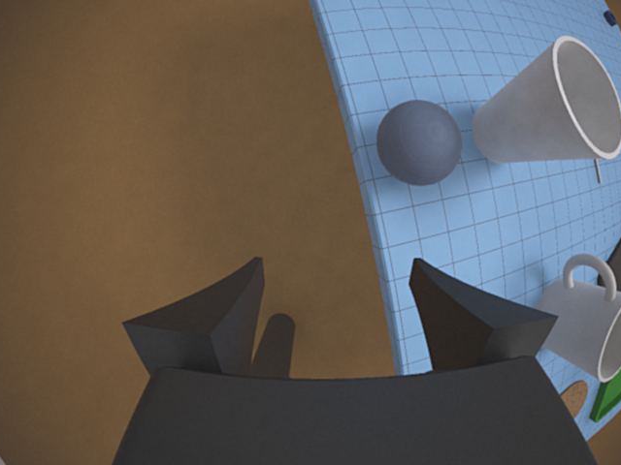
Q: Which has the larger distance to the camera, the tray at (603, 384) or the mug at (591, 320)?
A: tray
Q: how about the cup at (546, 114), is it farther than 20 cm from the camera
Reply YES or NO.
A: NO
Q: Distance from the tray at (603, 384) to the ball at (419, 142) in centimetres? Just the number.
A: 46.0
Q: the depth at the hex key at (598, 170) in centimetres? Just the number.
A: 19.2
